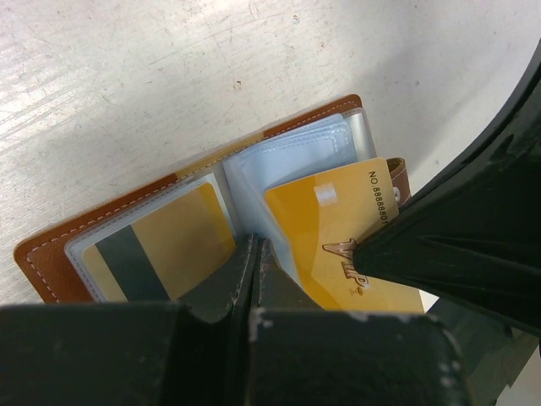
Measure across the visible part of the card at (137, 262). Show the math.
Physical span ~ 6.0 cm
Edge pixels: (88, 287), (228, 217)
Span in the image = sqrt((228 - 88)**2 + (287 - 217)**2) = 157 px
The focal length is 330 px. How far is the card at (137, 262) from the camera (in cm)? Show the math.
Depth = focal length * physical span / span in the image = 330 * 6.0 / 157 = 12.6 cm
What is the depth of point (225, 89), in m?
0.138
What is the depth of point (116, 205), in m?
0.124
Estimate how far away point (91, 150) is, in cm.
11.7
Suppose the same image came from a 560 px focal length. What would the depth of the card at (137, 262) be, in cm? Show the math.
Depth = focal length * physical span / span in the image = 560 * 6.0 / 157 = 21.4 cm
